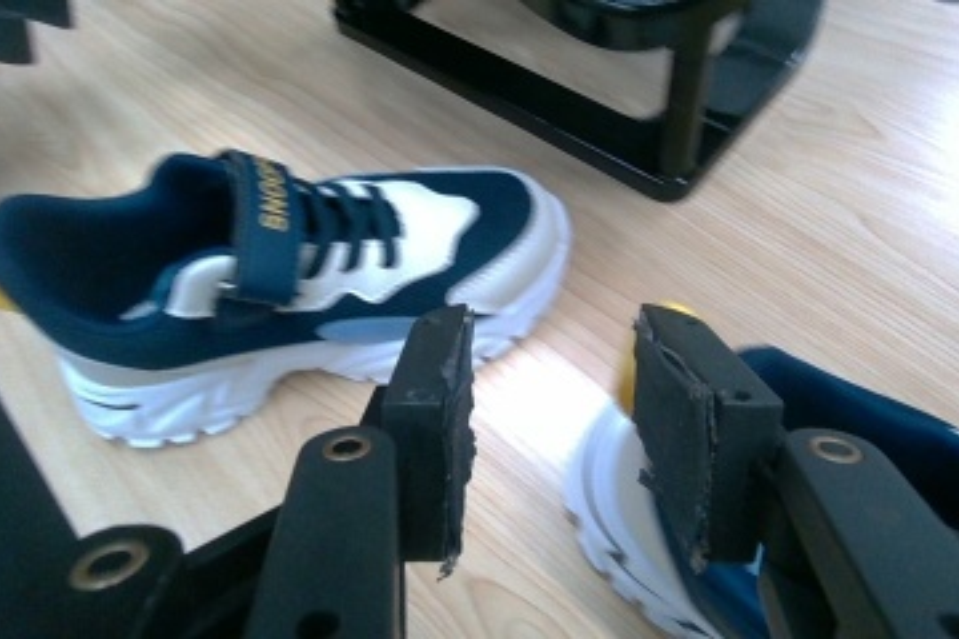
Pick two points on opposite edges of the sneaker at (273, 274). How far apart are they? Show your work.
True size ~ 19.0 cm
Edges: (47, 332), (558, 201)
Apparent size = sqrt((558 - 47)**2 + (332 - 201)**2) = 528 px
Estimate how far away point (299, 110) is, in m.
0.352
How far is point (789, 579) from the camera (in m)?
0.067
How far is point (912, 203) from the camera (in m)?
0.262
